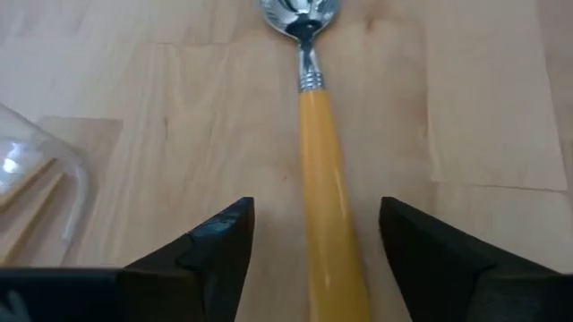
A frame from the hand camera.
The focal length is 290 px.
Query: In the gripper's camera frame: up or down to point at the orange-handled spoon at x=323, y=179? Answer in a sentence.
Result: To point straight at the orange-handled spoon at x=323, y=179, the robot's hand shifts in its camera picture up.
